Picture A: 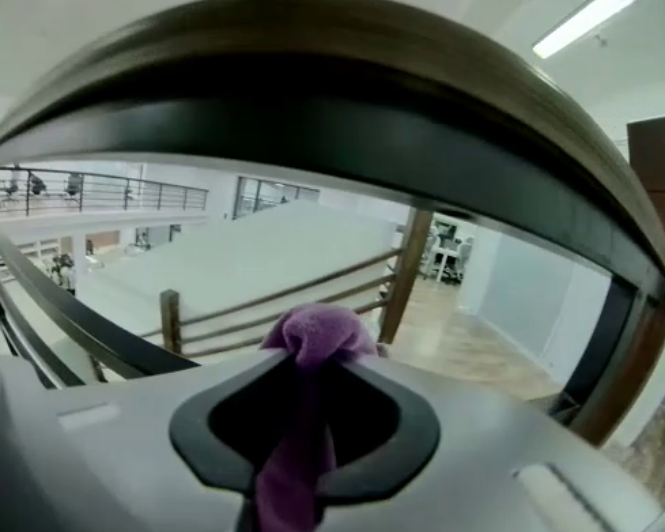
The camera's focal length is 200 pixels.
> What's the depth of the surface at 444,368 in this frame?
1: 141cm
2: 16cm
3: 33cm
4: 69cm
1
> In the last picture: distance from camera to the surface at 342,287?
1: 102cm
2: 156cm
2
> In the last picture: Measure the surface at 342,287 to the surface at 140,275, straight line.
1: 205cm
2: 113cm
1
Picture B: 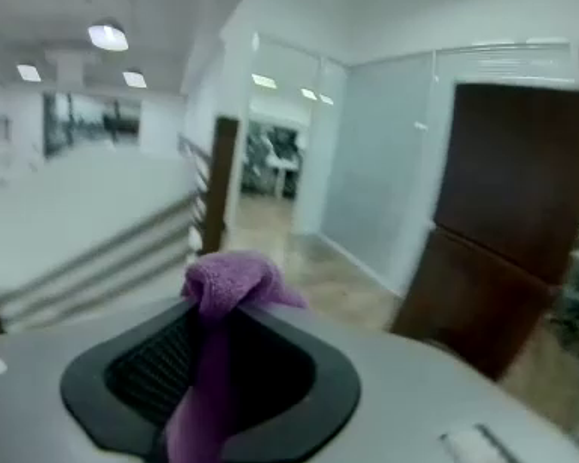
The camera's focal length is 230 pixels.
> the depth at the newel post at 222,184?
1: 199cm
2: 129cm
2
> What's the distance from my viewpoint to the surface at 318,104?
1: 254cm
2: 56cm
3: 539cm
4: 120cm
1
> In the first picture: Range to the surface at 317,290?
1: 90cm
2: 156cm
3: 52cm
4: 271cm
2
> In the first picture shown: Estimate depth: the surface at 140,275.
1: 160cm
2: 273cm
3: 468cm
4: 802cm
1
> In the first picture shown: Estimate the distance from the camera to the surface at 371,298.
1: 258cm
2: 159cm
2
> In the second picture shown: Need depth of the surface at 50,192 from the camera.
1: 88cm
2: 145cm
1
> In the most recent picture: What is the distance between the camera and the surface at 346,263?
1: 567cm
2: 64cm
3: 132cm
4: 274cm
4
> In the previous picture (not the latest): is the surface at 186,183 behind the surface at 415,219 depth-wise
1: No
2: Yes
2
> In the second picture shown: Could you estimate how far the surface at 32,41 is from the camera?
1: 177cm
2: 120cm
1
